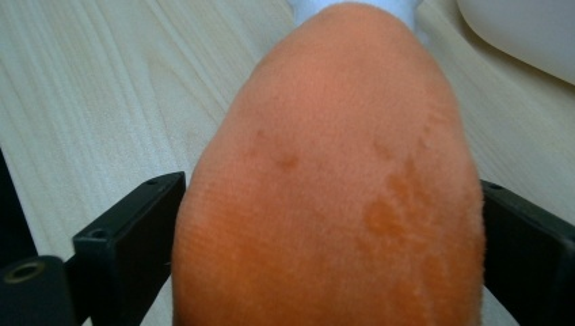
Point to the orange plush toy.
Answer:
(331, 189)

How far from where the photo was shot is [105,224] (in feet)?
0.199

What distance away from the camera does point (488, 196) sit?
0.073 m

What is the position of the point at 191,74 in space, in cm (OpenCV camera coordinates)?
(-4.1, -3.8, 12.6)

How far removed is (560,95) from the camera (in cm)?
11.2

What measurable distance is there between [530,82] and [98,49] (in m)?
0.184

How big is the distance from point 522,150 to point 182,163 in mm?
128

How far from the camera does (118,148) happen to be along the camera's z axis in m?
0.119

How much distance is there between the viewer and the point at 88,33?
0.136 meters

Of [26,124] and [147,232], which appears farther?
[26,124]

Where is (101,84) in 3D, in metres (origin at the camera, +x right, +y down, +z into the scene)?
(-0.081, -0.034, 0.128)

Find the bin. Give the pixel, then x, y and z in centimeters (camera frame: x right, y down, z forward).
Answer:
(522,34), at (8.0, -4.3, 9.9)

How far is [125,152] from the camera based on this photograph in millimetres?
118

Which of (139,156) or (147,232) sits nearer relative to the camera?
(147,232)

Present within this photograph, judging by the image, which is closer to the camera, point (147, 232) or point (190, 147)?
point (147, 232)

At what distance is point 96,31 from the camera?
0.136 meters

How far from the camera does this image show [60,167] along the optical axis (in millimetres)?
119

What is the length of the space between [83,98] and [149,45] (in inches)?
1.44

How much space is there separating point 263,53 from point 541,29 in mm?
97
